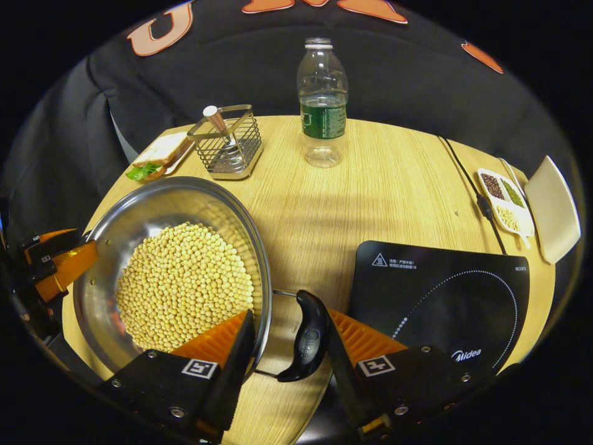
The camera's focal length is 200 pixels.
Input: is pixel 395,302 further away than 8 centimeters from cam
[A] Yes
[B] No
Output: A
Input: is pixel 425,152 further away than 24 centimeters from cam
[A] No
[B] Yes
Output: B
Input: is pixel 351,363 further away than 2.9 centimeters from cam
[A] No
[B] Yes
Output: B
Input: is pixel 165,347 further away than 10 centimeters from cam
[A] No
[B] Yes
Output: B
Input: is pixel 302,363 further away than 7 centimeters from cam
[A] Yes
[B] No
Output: A
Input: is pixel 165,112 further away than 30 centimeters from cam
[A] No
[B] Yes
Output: B
